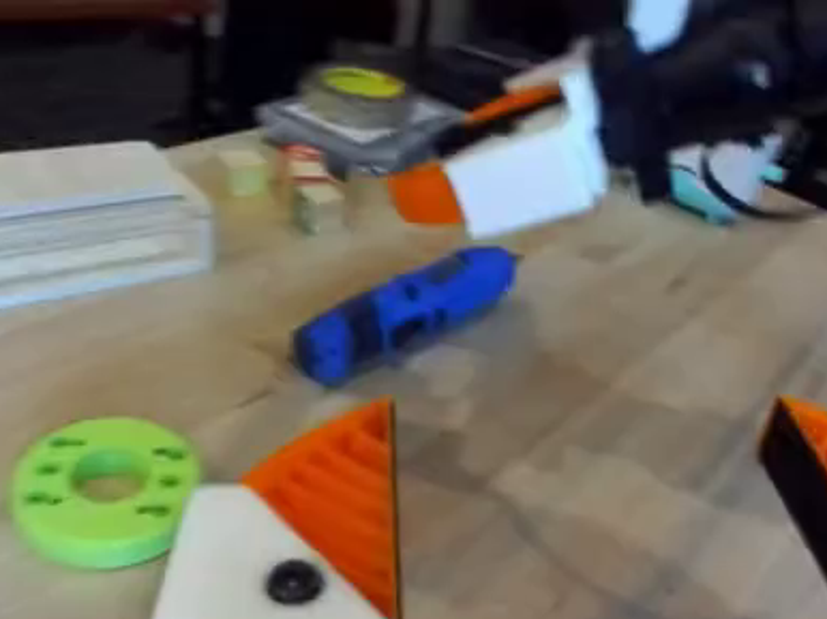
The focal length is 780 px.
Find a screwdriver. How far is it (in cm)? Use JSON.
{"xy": [406, 311], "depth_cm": 51.2}
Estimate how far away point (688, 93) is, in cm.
32.0
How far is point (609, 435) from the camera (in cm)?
50.6
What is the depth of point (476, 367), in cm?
53.8
